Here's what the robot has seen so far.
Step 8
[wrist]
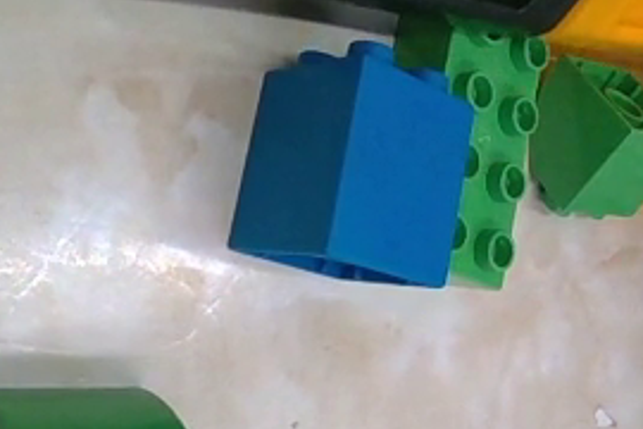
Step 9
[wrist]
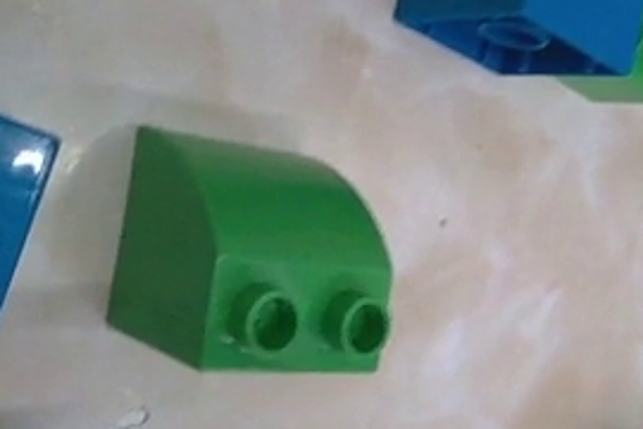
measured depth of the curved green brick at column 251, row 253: 0.125 m
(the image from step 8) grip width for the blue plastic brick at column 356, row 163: 0.044 m
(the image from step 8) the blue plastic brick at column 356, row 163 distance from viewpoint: 0.172 m
